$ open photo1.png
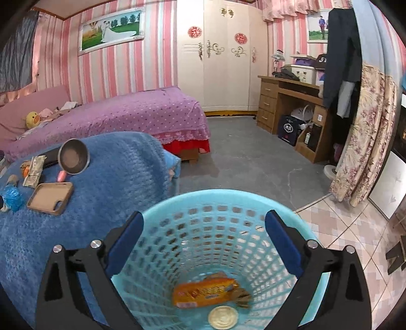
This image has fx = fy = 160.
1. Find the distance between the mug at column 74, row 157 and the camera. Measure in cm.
27.1 cm
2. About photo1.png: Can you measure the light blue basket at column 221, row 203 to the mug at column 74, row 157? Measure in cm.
33.9 cm
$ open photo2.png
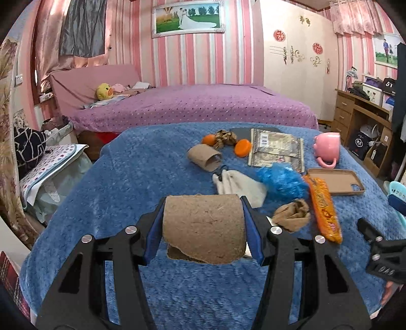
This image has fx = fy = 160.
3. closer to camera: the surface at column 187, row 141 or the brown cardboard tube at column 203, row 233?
the brown cardboard tube at column 203, row 233
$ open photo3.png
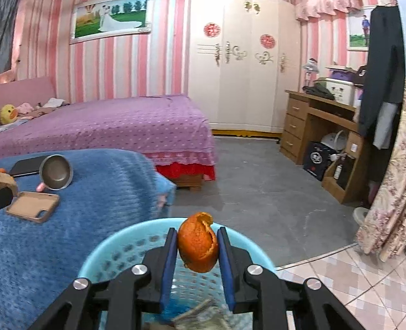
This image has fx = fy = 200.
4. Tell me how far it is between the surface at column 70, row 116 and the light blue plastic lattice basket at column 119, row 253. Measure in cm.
160.7 cm
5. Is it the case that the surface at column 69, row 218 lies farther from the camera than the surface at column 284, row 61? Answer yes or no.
no
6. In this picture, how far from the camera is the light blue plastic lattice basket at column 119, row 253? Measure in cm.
25.3 cm
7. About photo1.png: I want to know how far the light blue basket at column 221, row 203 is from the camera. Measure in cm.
23.4 cm
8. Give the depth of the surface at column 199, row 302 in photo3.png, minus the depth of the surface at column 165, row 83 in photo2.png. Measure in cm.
-232.2 cm
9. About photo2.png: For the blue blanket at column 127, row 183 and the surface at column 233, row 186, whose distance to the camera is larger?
the blue blanket at column 127, row 183
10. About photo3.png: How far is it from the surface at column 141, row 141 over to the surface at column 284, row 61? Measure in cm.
234.1 cm
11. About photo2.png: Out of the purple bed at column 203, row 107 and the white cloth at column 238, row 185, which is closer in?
the white cloth
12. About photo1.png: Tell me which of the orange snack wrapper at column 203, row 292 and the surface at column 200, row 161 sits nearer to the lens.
the orange snack wrapper at column 203, row 292
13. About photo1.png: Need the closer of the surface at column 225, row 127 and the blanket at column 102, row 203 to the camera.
the blanket at column 102, row 203
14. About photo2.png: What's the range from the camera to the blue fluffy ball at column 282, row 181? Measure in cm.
20.1 cm
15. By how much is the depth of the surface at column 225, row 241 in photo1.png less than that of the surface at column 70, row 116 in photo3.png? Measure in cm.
110.6 cm
